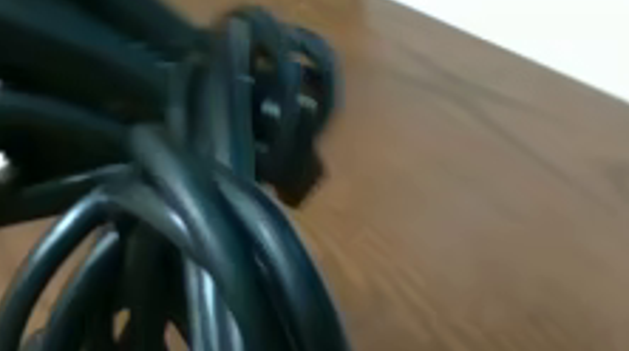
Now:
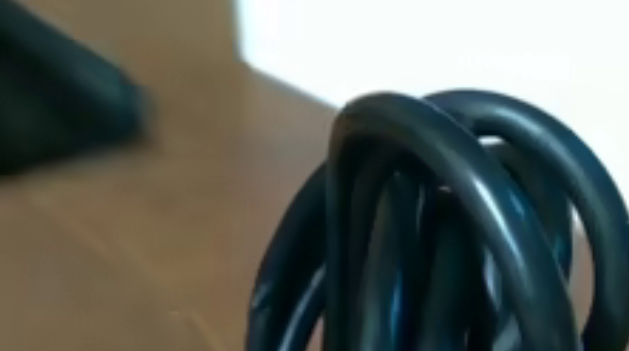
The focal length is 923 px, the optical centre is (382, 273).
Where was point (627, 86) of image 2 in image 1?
out of view
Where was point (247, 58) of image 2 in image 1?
out of view
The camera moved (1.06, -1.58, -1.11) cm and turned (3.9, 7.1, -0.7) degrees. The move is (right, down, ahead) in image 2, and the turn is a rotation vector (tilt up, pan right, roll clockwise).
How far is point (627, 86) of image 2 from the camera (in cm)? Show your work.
Same point in image 1: out of view, so can't triangulate
Depth by eye ≈ 74.6 cm
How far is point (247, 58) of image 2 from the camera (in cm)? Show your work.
Same point in image 1: out of view, so can't triangulate
Depth by eye ≈ 117.2 cm
